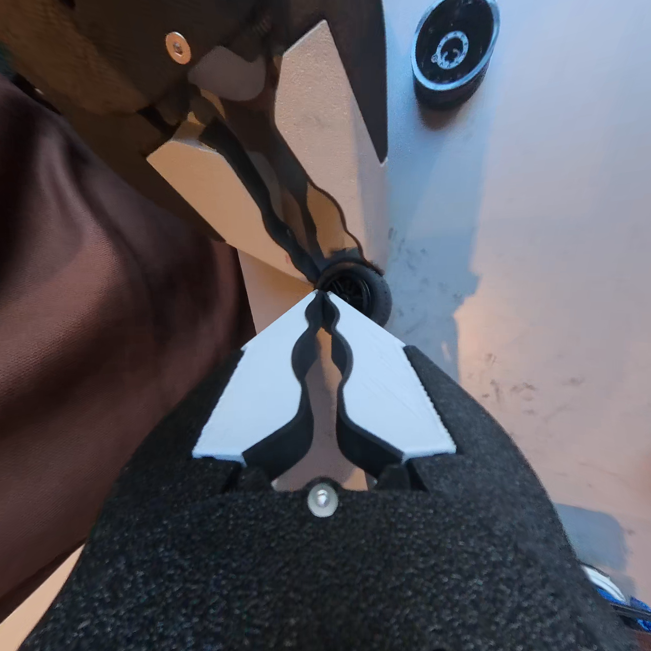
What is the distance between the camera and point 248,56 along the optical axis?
74 mm

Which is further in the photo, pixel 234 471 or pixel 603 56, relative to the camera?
pixel 603 56

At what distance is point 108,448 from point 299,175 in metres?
0.206

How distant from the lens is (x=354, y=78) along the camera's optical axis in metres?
0.078

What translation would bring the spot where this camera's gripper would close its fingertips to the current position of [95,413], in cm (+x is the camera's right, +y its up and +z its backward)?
(-13.9, -6.7, -1.3)

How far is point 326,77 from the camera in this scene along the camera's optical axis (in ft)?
0.254

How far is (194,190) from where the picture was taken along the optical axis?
0.340 ft

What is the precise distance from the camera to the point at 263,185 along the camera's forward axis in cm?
11.9

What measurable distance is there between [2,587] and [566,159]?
0.350m

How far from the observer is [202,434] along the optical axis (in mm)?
68

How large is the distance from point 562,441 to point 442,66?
0.624ft

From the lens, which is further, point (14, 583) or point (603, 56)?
point (14, 583)

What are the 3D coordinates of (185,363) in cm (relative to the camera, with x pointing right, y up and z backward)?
(-10.8, -3.0, -21.0)

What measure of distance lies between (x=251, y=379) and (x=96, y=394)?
0.144 m

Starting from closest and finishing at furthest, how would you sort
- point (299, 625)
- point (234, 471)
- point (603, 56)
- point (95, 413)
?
1. point (299, 625)
2. point (234, 471)
3. point (603, 56)
4. point (95, 413)

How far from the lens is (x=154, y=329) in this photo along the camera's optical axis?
19.0 centimetres

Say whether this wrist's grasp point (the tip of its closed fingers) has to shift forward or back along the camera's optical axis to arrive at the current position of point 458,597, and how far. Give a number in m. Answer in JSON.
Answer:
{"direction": "back", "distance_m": 0.112}

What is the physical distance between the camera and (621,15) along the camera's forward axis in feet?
0.331

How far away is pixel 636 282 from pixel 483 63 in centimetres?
11.2

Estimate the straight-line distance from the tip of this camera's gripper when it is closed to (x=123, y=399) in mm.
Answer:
148

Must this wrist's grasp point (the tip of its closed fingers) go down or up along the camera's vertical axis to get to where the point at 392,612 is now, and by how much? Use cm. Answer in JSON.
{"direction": "down", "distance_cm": 5.5}

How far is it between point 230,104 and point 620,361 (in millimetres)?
241

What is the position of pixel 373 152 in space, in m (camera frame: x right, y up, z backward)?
(0.017, 0.059, -0.094)

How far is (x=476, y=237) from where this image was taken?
0.447ft

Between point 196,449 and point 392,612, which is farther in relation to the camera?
point 196,449

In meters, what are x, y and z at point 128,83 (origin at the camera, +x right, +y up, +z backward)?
(-0.054, 0.067, -0.075)

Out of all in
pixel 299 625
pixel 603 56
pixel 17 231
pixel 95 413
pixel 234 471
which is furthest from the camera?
pixel 95 413
